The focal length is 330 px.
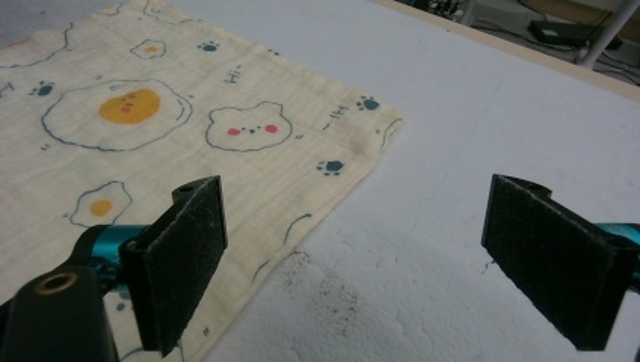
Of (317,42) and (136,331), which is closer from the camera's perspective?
(136,331)

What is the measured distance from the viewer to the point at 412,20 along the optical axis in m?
0.336

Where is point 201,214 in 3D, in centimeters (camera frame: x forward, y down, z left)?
(8.7, 0.9, 3.1)

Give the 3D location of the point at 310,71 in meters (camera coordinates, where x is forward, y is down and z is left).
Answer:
(0.261, -0.087, 0.008)

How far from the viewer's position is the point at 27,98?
21.7 centimetres

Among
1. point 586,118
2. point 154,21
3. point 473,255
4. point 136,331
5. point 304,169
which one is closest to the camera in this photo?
point 136,331

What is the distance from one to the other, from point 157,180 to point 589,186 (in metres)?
0.260

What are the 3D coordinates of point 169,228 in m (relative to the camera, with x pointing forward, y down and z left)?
(0.070, 0.010, 0.032)

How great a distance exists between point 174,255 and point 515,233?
0.085 meters

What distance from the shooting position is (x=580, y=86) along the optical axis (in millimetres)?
279

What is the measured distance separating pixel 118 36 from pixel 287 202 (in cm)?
22.4

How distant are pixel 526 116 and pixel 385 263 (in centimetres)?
17.3

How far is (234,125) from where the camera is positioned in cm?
21.5

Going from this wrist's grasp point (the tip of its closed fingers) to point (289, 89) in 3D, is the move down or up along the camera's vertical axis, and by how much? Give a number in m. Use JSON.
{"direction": "up", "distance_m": 0.074}

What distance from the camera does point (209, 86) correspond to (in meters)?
0.239

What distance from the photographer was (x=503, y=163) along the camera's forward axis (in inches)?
8.31

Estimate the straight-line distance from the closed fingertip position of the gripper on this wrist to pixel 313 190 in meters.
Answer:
0.074

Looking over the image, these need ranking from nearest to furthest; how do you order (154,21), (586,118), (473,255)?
(473,255), (586,118), (154,21)

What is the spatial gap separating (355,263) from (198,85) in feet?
0.567

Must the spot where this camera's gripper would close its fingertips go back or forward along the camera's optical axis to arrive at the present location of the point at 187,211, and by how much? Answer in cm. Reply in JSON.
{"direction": "back", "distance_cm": 3.3}

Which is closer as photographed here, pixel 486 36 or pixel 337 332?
pixel 337 332

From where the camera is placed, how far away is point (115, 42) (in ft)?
0.877

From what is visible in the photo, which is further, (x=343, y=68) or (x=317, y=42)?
(x=317, y=42)

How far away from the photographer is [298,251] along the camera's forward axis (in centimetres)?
16.1

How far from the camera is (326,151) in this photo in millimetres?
206

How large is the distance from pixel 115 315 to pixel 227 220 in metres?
0.061

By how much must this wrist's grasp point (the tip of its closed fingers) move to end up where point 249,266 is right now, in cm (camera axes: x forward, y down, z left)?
(4.2, 3.4, 4.2)
